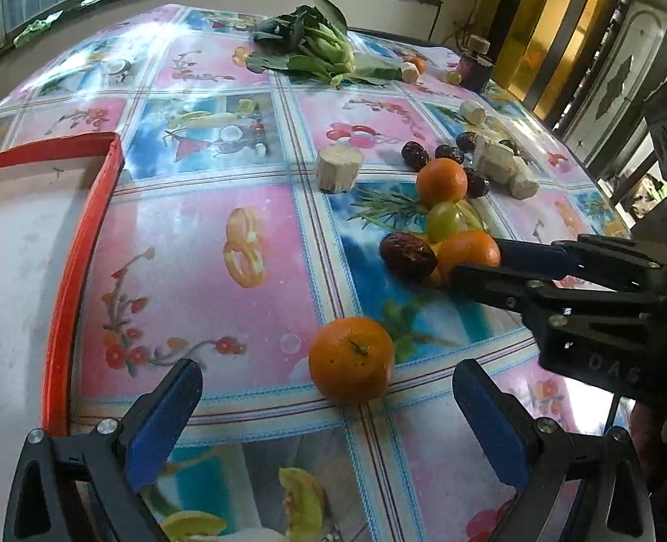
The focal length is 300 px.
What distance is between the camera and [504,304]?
0.12 metres

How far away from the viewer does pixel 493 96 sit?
1.201 feet

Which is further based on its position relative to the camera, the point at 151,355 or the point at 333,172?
the point at 333,172

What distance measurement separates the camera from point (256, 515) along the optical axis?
8.5 centimetres

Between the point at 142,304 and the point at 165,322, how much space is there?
16 mm

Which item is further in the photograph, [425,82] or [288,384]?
[425,82]

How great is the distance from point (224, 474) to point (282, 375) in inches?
1.90

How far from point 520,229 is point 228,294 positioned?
0.672 ft

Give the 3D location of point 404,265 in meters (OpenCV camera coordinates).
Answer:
(0.035, -0.003, 0.147)

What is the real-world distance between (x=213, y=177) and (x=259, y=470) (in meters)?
0.16

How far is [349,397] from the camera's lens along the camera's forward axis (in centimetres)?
10.0

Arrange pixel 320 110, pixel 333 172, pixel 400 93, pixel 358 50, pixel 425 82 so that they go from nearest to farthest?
pixel 333 172 → pixel 320 110 → pixel 400 93 → pixel 425 82 → pixel 358 50

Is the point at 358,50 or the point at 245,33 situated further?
the point at 358,50

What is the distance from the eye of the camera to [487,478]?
0.10 meters

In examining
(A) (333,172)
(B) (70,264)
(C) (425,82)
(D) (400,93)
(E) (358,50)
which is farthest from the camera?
(E) (358,50)

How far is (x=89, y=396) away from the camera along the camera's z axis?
9.3 centimetres

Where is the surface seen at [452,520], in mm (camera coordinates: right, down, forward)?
(52, 107, 90)

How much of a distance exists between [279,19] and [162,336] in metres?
0.40

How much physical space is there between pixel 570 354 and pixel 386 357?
0.06 m

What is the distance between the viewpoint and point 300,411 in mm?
111

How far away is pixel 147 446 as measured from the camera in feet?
0.20

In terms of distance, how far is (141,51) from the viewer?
21.7 cm

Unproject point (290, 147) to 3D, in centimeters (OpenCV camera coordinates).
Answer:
(-2.9, -8.5, 19.7)
